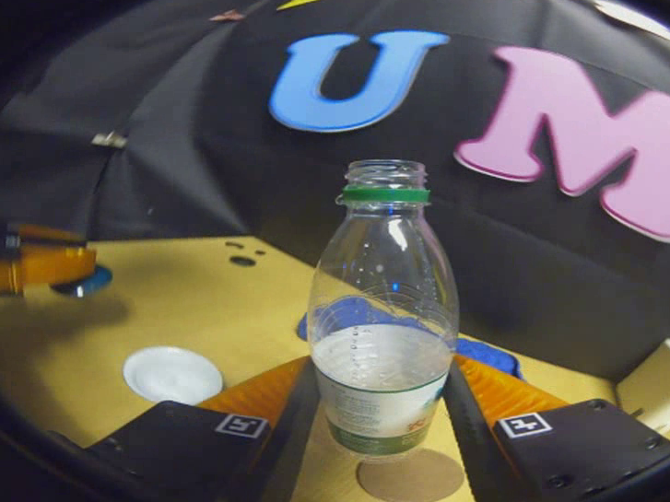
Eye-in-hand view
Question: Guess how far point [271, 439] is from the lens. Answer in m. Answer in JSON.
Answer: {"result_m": 0.07}

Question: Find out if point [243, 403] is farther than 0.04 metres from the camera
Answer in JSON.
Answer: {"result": true}

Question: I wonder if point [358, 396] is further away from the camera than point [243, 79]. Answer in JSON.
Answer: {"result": false}

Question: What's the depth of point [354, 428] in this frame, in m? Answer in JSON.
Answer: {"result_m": 0.11}

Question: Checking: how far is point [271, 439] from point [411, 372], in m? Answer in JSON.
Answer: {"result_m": 0.06}

